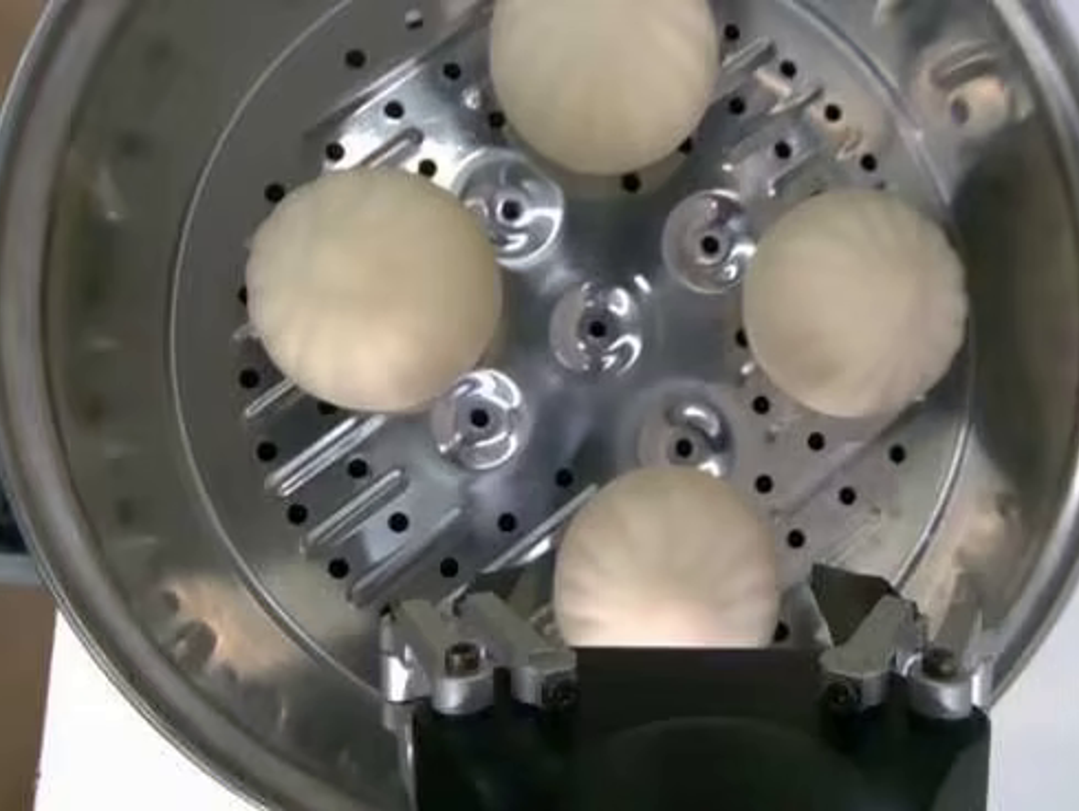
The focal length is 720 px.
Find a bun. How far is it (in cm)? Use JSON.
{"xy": [668, 558], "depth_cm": 21.0}
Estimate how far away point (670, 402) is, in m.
0.254
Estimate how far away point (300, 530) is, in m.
0.238
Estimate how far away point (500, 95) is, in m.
0.237
